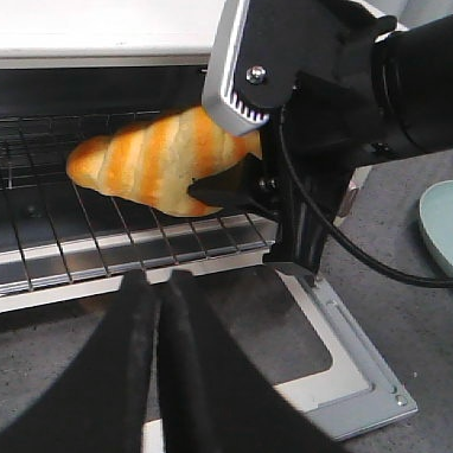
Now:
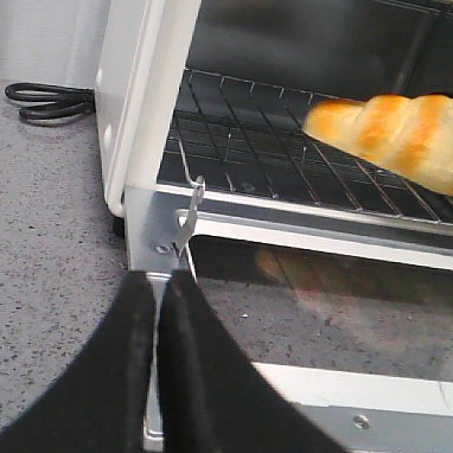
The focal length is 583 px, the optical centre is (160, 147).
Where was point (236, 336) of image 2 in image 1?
[22, 394]
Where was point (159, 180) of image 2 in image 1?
out of view
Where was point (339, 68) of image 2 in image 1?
hidden
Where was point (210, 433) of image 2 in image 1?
on the gripper
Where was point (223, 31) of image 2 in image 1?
out of view
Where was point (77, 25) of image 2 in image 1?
out of view
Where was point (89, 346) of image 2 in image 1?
on the gripper
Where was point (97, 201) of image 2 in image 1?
out of view
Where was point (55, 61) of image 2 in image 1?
out of view
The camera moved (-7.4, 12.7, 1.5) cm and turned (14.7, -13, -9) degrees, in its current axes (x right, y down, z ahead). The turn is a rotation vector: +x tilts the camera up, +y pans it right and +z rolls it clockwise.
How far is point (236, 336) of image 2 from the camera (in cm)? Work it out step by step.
Match in image 1: (22, 394)
Lens distortion: small
Corrected for the turn = (22, 394) rotated by (-14.7, 13, 9) degrees = (93, 564)
Disparity in y = 564 - 336 = 228 px
Pixels from centre = 564 - 147 = 417 px
Depth = (focal length × move down - pixels from centre × move ahead) / disparity = (583 × 12.7 - 417 × 1.5) / 228 = (7404.1 - 625.5) / 228 = 6778.6 / 228 = 29.7 cm
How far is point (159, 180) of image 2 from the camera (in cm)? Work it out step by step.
Match in image 1: out of view, so can't triangulate
Estimated depth ≈ 34.7 cm
